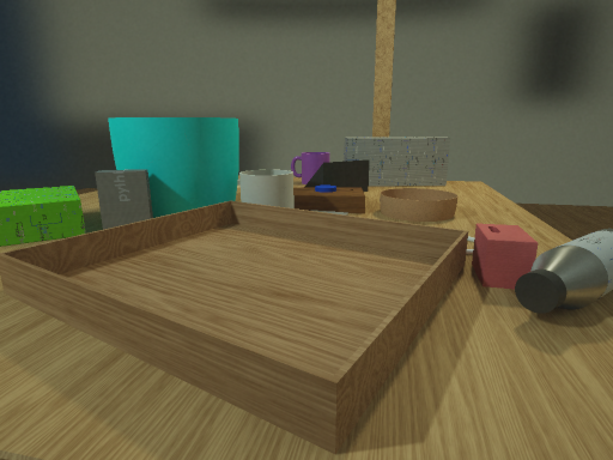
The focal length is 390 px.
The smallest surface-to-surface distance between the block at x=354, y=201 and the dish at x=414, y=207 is 0.025 meters.
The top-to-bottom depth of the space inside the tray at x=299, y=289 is 0.033 meters.
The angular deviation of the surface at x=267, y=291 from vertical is 90 deg.
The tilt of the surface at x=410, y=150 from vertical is 0 deg.
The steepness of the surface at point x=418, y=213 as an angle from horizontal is 83 deg.
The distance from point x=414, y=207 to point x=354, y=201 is 0.103 meters.
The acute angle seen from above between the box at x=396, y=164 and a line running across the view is 1 deg.
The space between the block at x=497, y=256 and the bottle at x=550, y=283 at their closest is 0.005 meters.
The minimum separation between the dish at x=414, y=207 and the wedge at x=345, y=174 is 0.158 meters.
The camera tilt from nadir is 75 deg.
